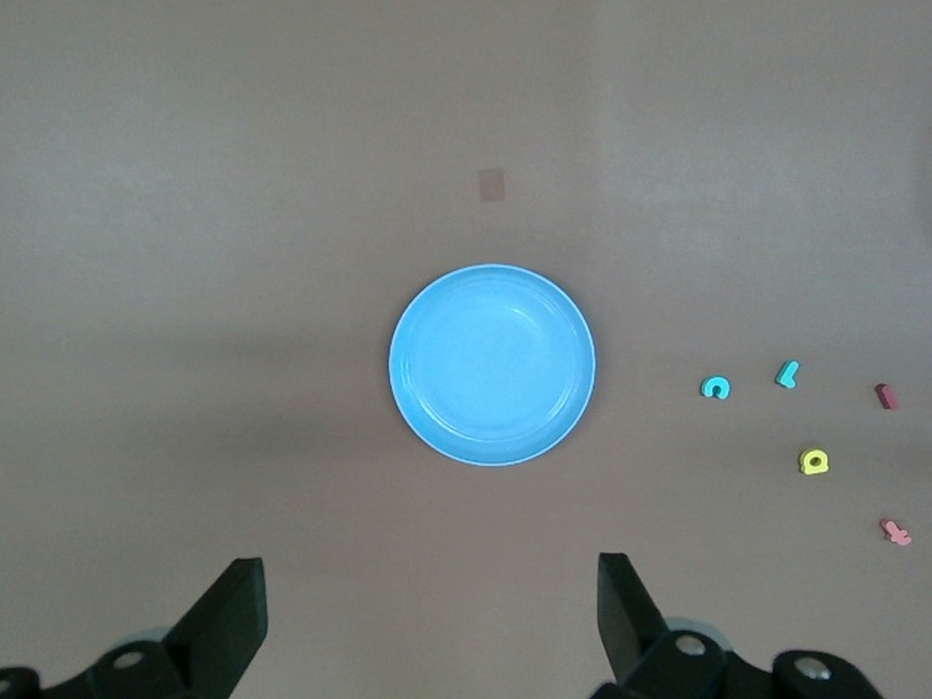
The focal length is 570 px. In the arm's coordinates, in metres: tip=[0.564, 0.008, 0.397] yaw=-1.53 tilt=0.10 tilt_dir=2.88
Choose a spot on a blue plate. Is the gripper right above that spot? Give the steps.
Blue plate: pixel (492, 350)
Spot straight below the gripper: (472, 344)
Offset right in the image ≈ 0.020 m
Offset up in the image ≈ -0.006 m
Image right, in the arm's axes = (cos(yaw), sin(yaw)) = (cos(-1.53), sin(-1.53)) = (0.041, -0.999)
Image up, in the arm's axes = (-sin(yaw), cos(yaw)) = (0.999, 0.041)
Move = offset right * image right + offset up * image up = 0.020 * (0.041, -0.999) + (-0.006) * (0.999, 0.041) = (-0.005, -0.020) m
Goal = tip + move = (0.564, 0.008) + (-0.005, -0.020) = (0.559, -0.012) m
Distance to move = sqrt((-0.005)^2 + (-0.020)^2) = 0.021 m
Lined up (within 0.02 m)? 0.021 >= 0.02, so no
